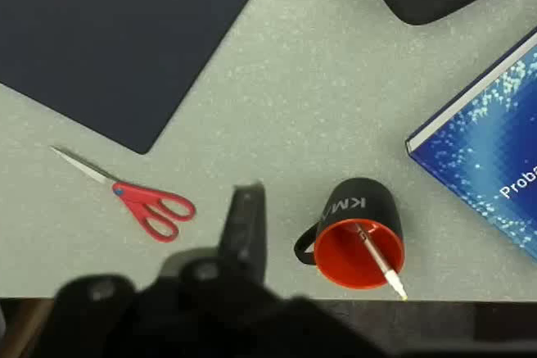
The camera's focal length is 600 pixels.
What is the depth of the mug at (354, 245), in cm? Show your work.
Real span ≈ 10.7 cm
Edges: (330, 280), (391, 195)
Apparent span = sqrt((391 - 330)^2 + (280 - 195)^2) = 105 px
Distance = focal length * real span / apparent span = 600 * 10.7 / 105 = 61.1 cm
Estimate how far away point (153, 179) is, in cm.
67.8
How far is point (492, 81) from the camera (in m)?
0.539
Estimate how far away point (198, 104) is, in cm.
62.3
